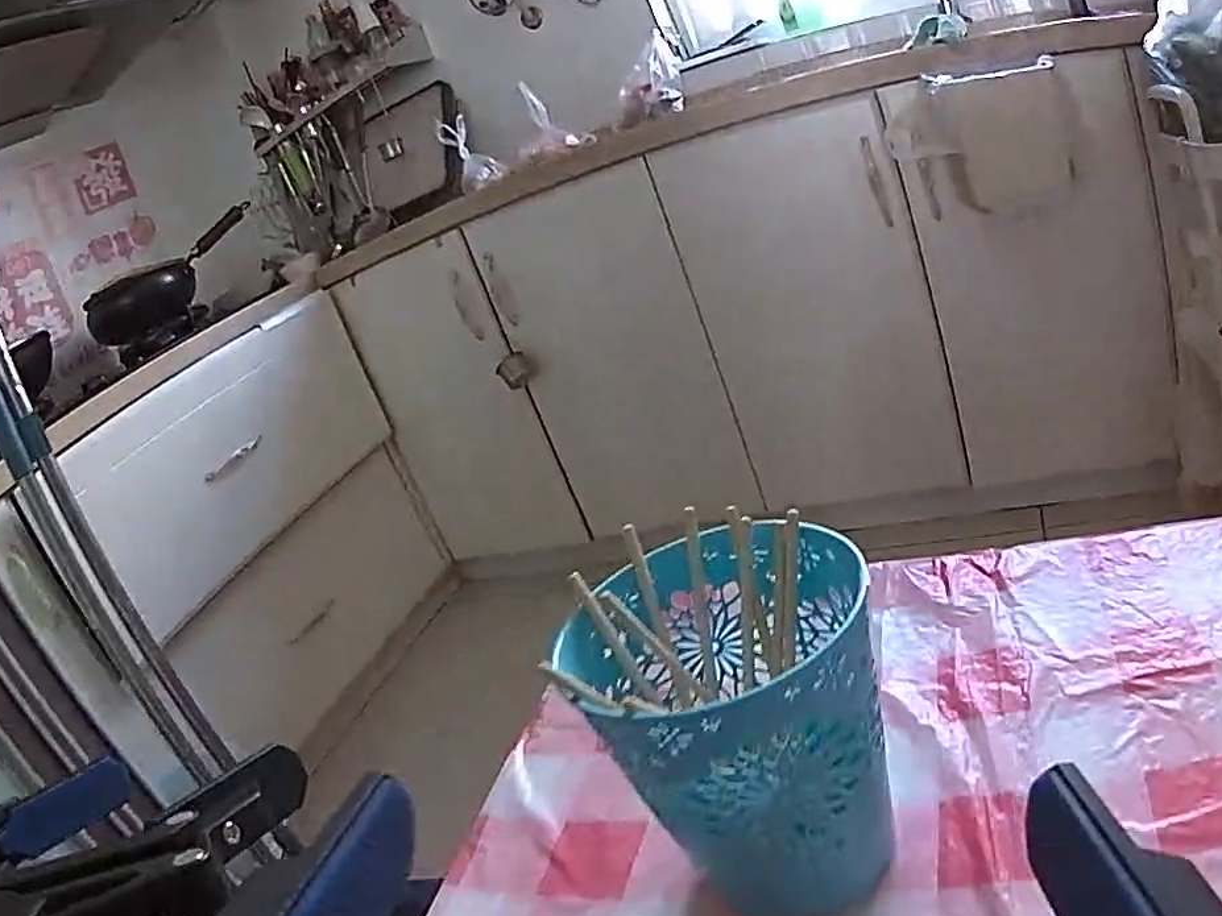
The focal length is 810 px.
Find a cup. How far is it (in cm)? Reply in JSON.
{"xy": [775, 759], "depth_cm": 29.6}
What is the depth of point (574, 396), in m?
1.423
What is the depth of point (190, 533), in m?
1.091
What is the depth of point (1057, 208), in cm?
101.6
